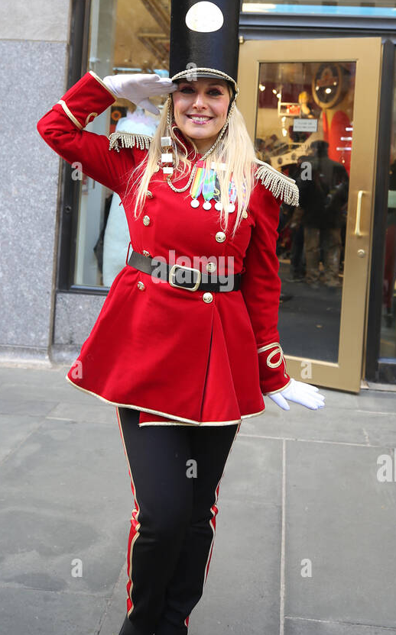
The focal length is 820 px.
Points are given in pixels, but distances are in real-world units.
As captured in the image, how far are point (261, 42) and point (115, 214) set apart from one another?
1.76m

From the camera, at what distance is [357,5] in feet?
20.9

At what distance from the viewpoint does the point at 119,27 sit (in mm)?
6672

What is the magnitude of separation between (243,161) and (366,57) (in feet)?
12.4

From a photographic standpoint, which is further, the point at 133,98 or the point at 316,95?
the point at 316,95

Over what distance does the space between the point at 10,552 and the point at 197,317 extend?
5.20 feet

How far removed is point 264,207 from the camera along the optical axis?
2647 millimetres

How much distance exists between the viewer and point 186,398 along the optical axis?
2437mm

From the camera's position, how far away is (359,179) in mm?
6038

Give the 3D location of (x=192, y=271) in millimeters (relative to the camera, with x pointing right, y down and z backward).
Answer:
(-18, -141, -2489)

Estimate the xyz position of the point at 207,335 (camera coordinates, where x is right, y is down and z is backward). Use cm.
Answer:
(3, 5, -249)

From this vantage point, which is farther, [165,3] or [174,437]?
[165,3]

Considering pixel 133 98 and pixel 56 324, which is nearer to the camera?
pixel 133 98

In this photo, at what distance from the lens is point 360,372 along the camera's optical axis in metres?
6.18

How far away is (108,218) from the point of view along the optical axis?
6.64 metres

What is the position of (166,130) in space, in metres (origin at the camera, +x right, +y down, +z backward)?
(-0.10, -0.61, -2.63)

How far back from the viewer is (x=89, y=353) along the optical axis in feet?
8.39

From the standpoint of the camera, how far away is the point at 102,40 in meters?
6.62

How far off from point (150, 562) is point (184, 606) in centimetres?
28

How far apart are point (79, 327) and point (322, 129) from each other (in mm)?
2450

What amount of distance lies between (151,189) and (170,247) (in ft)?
0.65
